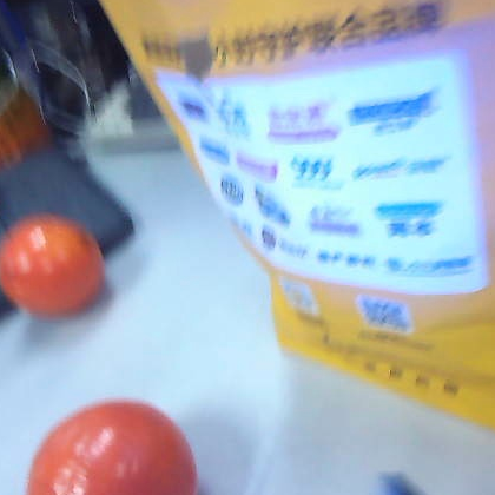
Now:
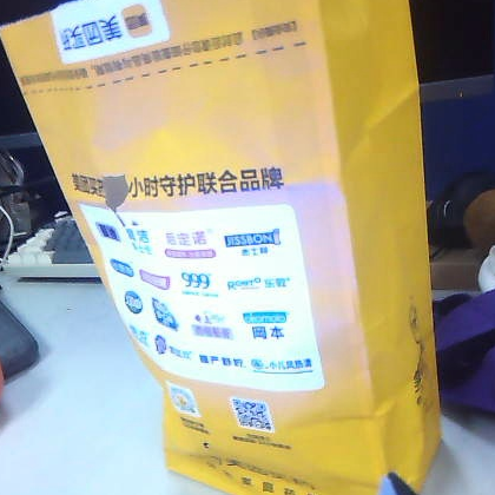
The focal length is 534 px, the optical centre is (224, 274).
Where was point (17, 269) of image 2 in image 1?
[100, 140]
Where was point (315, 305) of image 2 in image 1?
[480, 194]
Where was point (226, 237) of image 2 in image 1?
[352, 111]
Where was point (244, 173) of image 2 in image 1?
[377, 18]
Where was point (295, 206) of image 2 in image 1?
[458, 58]
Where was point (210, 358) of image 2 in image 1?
[331, 257]
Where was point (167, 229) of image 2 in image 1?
[270, 106]
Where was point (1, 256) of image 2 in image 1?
[81, 120]
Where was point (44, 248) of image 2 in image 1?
[123, 111]
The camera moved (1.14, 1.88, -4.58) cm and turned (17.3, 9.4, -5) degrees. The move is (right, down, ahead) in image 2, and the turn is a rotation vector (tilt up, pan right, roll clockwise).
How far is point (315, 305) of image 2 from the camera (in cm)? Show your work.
In image 1: (480, 194)
Lens distortion: small
Without the rotation = (480, 194) rotated by (-17.3, -9.4, 5) degrees = (379, 374)
Shift in y = 374 - 305 = 69 px
Pixels from centre = 374 - 274 = 100 px
Depth = (focal length * move down - pixels from centre * move ahead) / shift = (534 * 1.88 - 100 * (-4.58)) / 69 = (1003.92 - (-458)) / 69 = 1461.92 / 69 = 21.2 cm
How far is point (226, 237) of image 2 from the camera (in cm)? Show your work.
In image 1: (352, 111)
Lens distortion: small
Without the rotation = (352, 111) rotated by (-17.3, -9.4, 5) degrees = (264, 286)
Shift in y = 286 - 237 = 49 px
Pixels from centre = 286 - 274 = 12 px
Depth = (focal length * move down - pixels from centre * move ahead) / shift = (534 * 1.88 - 12 * (-4.58)) / 49 = (1003.92 - (-54.96)) / 49 = 1058.88 / 49 = 21.6 cm
